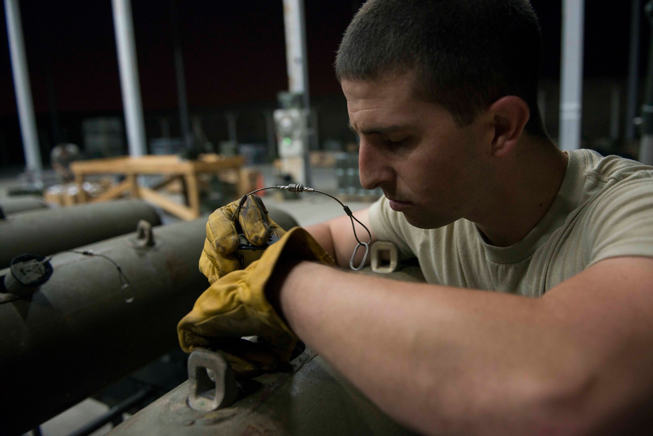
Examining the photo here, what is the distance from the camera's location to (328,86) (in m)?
11.6

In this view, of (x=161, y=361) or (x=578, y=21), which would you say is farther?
(x=578, y=21)

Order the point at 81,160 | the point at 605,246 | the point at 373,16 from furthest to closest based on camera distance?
1. the point at 81,160
2. the point at 373,16
3. the point at 605,246

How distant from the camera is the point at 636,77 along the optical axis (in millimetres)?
8539

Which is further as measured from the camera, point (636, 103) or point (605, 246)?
point (636, 103)

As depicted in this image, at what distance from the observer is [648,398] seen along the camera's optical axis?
562 mm

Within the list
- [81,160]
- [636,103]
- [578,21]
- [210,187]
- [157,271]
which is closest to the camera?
[157,271]

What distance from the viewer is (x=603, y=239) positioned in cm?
76

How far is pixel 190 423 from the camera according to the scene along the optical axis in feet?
2.48

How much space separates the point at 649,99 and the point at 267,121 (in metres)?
10.1

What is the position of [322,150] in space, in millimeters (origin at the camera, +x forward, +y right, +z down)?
(12453, -122, -1881)

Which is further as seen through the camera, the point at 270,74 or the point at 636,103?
the point at 270,74

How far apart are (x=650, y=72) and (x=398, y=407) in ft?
10.1

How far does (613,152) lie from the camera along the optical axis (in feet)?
22.2

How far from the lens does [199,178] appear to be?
22.0ft

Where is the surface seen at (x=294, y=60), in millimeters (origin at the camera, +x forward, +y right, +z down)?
(6156, -445, -2155)

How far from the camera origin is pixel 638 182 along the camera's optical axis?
2.73 ft

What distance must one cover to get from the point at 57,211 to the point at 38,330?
146cm

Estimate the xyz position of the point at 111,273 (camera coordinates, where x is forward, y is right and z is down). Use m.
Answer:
(1.78, -0.85, 0.22)

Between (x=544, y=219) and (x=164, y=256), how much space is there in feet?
5.12

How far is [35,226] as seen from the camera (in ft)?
8.03

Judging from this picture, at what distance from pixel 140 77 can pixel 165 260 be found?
12.4 m

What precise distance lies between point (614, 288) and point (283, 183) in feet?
19.5
